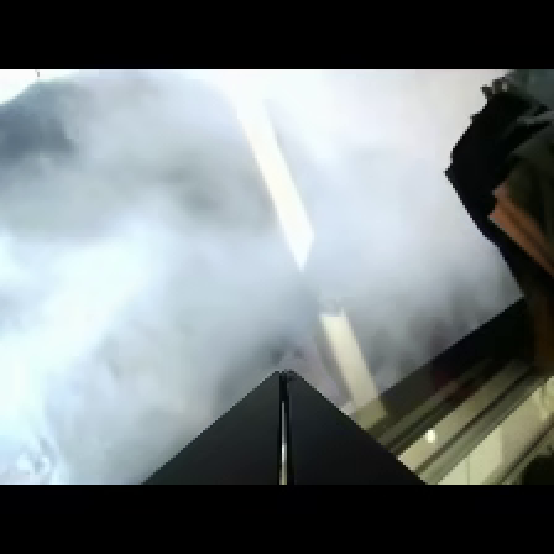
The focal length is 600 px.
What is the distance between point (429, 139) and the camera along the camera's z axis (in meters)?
0.757

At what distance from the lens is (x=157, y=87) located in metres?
0.534

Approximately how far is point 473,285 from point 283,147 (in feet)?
1.033

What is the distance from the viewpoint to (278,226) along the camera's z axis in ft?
1.914

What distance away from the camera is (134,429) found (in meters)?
0.459

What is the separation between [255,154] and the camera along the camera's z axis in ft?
1.921

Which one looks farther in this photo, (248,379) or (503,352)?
(503,352)

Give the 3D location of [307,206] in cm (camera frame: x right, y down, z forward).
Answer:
(5.1, -8.3, 61.3)

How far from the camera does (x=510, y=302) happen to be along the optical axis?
786mm

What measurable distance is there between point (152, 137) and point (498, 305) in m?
0.498

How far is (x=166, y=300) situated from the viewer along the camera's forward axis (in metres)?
0.498

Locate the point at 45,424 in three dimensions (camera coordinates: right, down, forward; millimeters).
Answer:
(-151, 98, 423)

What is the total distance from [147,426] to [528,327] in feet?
1.836

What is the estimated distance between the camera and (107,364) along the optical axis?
0.457 m

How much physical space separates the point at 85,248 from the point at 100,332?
2.65 inches

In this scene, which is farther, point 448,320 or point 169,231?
point 448,320

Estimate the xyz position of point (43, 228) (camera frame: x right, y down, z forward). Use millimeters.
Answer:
(-163, -44, 450)

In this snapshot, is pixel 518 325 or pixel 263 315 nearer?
pixel 263 315

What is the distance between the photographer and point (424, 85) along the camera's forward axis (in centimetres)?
77.4

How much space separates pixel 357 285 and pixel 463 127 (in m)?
0.329

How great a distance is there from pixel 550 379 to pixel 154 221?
0.563m
